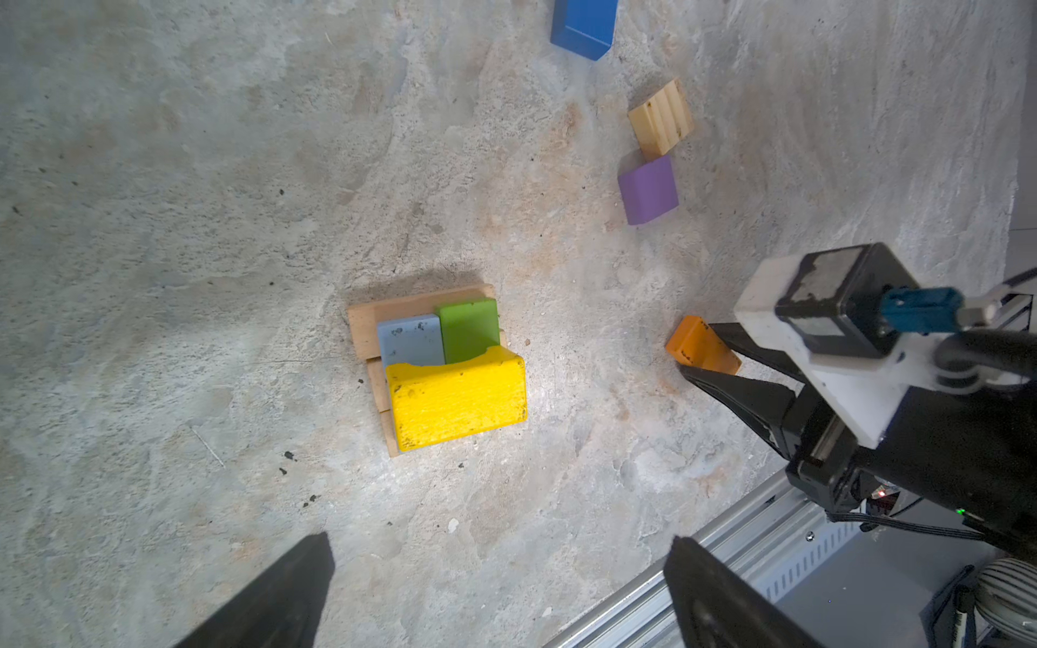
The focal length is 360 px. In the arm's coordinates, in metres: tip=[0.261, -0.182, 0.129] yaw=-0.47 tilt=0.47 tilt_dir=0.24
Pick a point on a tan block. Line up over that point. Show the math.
Tan block: at (661, 117)
Where the gripper would land: (441, 451)
Gap right in the image ~ 0.147 m
Gap up in the image ~ 0.155 m
Image right, in the arm's axes = (cos(yaw), sin(yaw)) = (cos(-0.47), sin(-0.47)) = (0.892, -0.453)
Image up, in the arm's axes = (-sin(yaw), cos(yaw)) = (0.453, 0.892)
Move = gap right * image right + gap up * image up = 0.147 * (0.892, -0.453) + 0.155 * (0.453, 0.892) = (0.201, 0.072) m
Target = tip + move = (0.261, -0.182) + (0.201, 0.072) = (0.462, -0.110) m
Distance to move = sqrt(0.201**2 + 0.072**2) = 0.214 m
Lined up to begin with (within 0.02 m)? 0.214 >= 0.02, so no
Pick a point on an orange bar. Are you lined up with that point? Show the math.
Orange bar: at (698, 348)
Where the gripper would land: (441, 451)
Gap right in the image ~ 0.196 m
Gap up in the image ~ 0.021 m
Image right, in the arm's axes = (cos(yaw), sin(yaw)) = (cos(-0.47), sin(-0.47)) = (0.892, -0.453)
Image up, in the arm's axes = (-sin(yaw), cos(yaw)) = (0.453, 0.892)
Move = gap right * image right + gap up * image up = 0.196 * (0.892, -0.453) + 0.021 * (0.453, 0.892) = (0.184, -0.070) m
Target = tip + move = (0.261, -0.182) + (0.184, -0.070) = (0.445, -0.252) m
Distance to move = sqrt(0.184**2 + (-0.070)**2) = 0.197 m
Lined up (within 0.02 m)? 0.197 >= 0.02, so no
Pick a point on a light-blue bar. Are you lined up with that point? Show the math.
Light-blue bar: at (411, 343)
Where the gripper would land: (441, 451)
Gap right in the image ~ -0.006 m
Gap up in the image ~ 0.038 m
Image right, in the arm's axes = (cos(yaw), sin(yaw)) = (cos(-0.47), sin(-0.47)) = (0.892, -0.453)
Image up, in the arm's axes = (-sin(yaw), cos(yaw)) = (0.453, 0.892)
Move = gap right * image right + gap up * image up = -0.006 * (0.892, -0.453) + 0.038 * (0.453, 0.892) = (0.012, 0.037) m
Target = tip + move = (0.261, -0.182) + (0.012, 0.037) = (0.273, -0.145) m
Distance to move = sqrt(0.012**2 + 0.037**2) = 0.039 m
Lined up (within 0.02 m)? 0.039 >= 0.02, so no
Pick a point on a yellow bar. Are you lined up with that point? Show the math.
Yellow bar: at (457, 399)
Where the gripper would land: (441, 451)
Gap right in the image ~ 0.007 m
Gap up in the image ~ 0.021 m
Image right, in the arm's axes = (cos(yaw), sin(yaw)) = (cos(-0.47), sin(-0.47)) = (0.892, -0.453)
Image up, in the arm's axes = (-sin(yaw), cos(yaw)) = (0.453, 0.892)
Move = gap right * image right + gap up * image up = 0.007 * (0.892, -0.453) + 0.021 * (0.453, 0.892) = (0.016, 0.016) m
Target = tip + move = (0.261, -0.182) + (0.016, 0.016) = (0.277, -0.166) m
Distance to move = sqrt(0.016**2 + 0.016**2) = 0.023 m
Lined up (within 0.02 m)? 0.023 >= 0.02, so no
